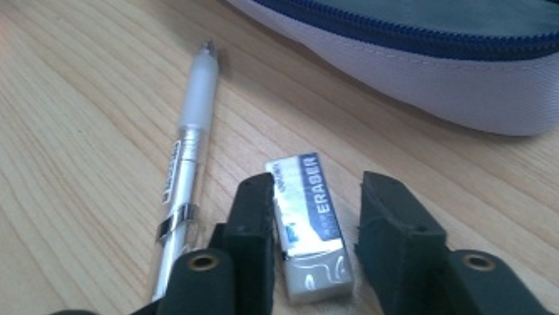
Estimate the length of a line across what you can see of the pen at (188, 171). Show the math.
True size ≈ 1.0 cm
Edge pixels: (170, 169), (202, 173)
Size in the image = √((202 − 170)² + (173 − 169)²) = 32 px
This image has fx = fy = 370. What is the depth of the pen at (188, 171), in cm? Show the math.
Depth = focal length × true size / size in the image = 370 × 1.0 / 32 = 11.6 cm
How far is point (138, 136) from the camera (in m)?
0.14
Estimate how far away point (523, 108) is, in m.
0.11
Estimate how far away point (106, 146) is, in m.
0.14
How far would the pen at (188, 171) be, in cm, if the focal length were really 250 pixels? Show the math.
Depth = focal length × true size / size in the image = 250 × 1.0 / 32 = 7.8 cm
